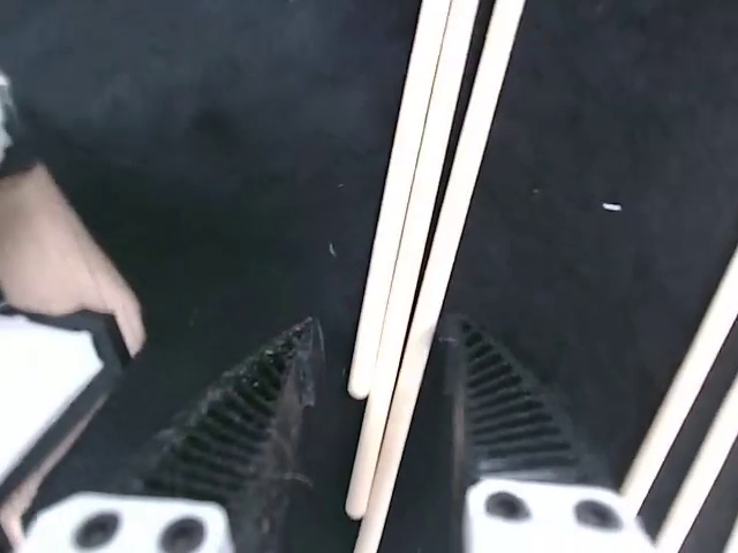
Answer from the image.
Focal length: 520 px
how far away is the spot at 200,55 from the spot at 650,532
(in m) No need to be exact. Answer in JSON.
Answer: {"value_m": 0.17}
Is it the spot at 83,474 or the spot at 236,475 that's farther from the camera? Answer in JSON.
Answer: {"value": "spot at 83,474"}
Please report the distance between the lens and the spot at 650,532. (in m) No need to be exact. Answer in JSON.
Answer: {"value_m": 0.14}
